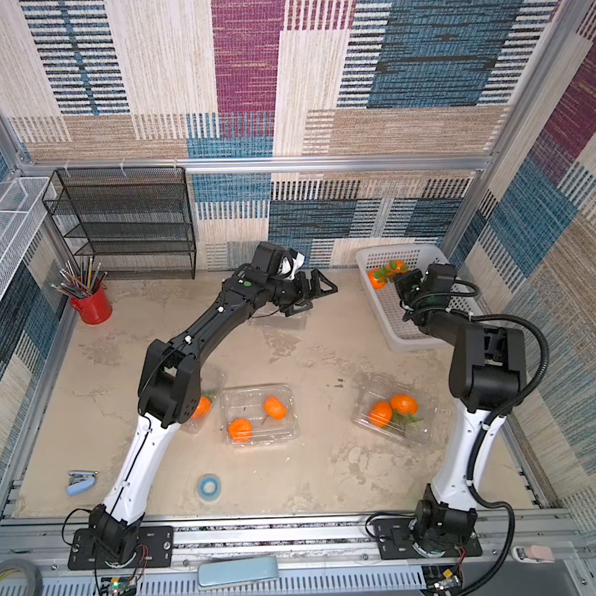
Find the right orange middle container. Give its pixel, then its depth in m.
(272, 405), 0.888 m
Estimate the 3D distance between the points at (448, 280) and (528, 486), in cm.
49.5
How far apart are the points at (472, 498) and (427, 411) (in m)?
0.271
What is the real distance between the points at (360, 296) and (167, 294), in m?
0.600
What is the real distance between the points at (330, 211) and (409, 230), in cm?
26.9
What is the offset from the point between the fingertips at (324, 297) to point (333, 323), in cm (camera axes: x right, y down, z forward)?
6.0, 6.7, 15.4
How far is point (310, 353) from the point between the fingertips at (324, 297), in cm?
19.5
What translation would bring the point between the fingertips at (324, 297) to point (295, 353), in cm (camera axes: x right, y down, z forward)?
-5.1, 14.9, 12.4
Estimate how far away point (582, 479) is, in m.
0.748
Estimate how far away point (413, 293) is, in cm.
93.6
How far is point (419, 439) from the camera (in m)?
0.824
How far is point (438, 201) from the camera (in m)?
1.080
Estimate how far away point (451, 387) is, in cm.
64.1
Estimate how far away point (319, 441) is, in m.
0.880
